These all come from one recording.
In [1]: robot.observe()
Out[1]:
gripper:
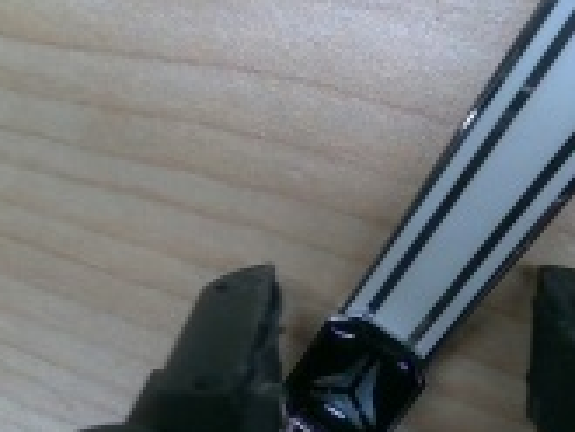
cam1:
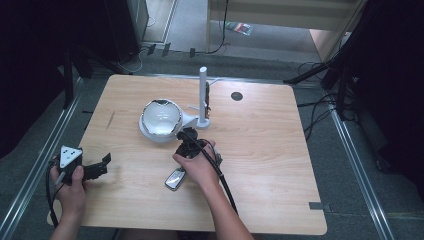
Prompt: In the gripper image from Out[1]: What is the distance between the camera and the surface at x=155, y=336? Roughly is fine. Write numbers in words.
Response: twelve centimetres

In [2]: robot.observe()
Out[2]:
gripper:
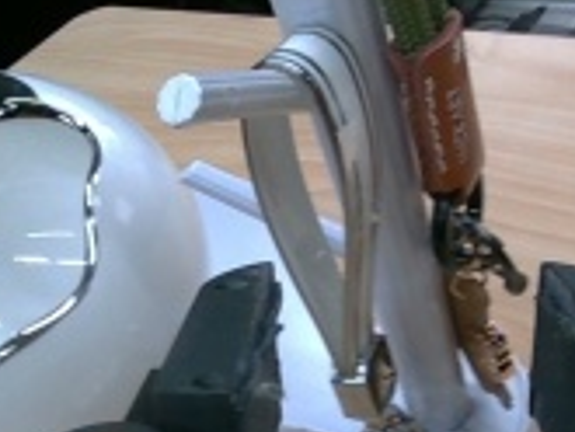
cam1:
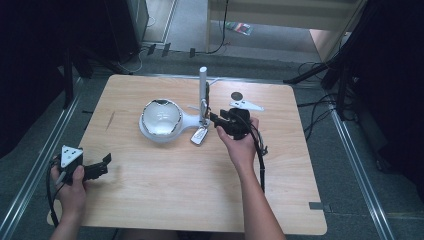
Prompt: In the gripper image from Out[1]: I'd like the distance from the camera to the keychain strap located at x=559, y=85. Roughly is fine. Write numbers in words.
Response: nine centimetres

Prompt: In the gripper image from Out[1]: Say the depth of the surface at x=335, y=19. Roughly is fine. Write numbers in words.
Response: eleven centimetres

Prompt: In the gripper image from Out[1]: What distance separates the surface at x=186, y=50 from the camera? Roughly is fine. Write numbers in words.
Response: eleven centimetres

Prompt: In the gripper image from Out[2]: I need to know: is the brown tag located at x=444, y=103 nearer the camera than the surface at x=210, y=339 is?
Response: no

